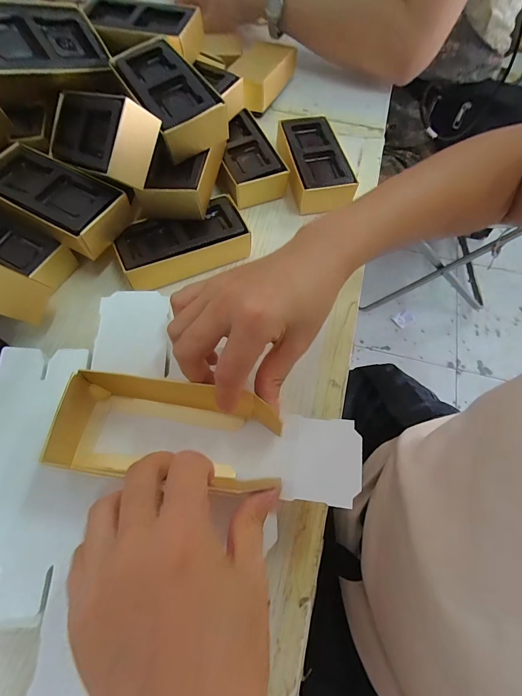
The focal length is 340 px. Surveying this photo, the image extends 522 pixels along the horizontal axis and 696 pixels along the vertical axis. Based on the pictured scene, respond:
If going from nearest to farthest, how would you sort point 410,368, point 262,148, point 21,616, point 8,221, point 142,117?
point 21,616, point 142,117, point 8,221, point 262,148, point 410,368

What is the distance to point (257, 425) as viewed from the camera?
229mm

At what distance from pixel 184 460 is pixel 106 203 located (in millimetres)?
224

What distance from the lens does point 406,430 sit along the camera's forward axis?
1.223 ft

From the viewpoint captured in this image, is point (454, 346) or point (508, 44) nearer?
point (508, 44)

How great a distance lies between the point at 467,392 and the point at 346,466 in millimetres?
1019

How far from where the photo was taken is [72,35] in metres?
0.308

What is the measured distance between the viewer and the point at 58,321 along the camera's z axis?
29.8 centimetres

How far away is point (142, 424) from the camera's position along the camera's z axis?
0.231 metres

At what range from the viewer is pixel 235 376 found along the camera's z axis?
18.5 cm

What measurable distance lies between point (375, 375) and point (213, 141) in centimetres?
36.3

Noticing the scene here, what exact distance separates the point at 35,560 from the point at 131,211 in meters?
0.259

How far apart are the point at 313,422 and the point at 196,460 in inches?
3.56

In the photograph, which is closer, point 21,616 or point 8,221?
point 21,616

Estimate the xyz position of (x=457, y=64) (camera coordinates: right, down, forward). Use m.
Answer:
(0.316, -0.455, 0.551)

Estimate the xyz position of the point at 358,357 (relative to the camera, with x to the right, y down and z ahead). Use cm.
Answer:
(31.3, 3.0, 110.5)

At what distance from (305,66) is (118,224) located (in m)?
0.379

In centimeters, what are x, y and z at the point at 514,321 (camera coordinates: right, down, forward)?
(85.0, -9.0, 115.0)

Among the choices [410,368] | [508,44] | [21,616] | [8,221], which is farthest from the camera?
[410,368]

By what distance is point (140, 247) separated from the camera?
1.010 ft

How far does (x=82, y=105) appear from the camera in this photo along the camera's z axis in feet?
0.899

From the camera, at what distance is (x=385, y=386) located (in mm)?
472

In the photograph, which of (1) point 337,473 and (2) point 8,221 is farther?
(2) point 8,221
